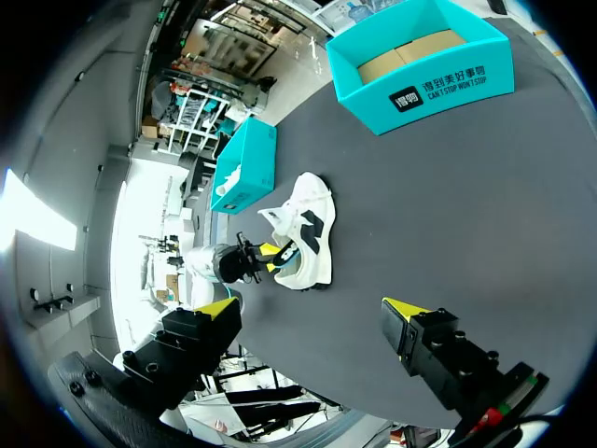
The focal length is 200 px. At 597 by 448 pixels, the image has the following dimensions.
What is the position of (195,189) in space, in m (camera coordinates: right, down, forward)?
(-2.097, -0.741, 3.059)

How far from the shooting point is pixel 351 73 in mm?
393

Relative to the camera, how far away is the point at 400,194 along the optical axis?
0.347m

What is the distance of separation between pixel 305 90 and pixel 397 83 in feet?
8.027

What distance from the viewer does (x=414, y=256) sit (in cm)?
31.4

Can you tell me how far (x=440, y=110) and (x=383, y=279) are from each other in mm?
365

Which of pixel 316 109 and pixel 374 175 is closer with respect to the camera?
pixel 374 175

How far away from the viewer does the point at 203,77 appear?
82.75 inches

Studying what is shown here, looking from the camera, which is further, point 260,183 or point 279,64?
point 279,64

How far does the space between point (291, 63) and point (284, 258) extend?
12.301ft

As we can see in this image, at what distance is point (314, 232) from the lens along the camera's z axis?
44.2 centimetres

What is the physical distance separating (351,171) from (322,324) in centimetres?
38.0

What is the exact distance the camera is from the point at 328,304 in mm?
444

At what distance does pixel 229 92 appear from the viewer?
2462mm

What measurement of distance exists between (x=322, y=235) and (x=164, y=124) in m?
4.281

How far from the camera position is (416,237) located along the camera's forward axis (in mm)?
316

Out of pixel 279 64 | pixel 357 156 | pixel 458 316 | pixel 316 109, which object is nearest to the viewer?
pixel 458 316

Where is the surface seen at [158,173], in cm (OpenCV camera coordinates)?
(-365.6, -135.6, 348.7)

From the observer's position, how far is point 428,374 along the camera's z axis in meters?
0.047

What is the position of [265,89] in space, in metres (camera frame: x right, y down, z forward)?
(-0.871, -2.682, 2.961)

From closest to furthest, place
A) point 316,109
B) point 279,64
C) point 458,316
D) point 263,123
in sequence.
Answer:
point 458,316 → point 316,109 → point 263,123 → point 279,64

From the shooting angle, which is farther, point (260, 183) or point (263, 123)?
point (263, 123)

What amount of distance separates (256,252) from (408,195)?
0.347m
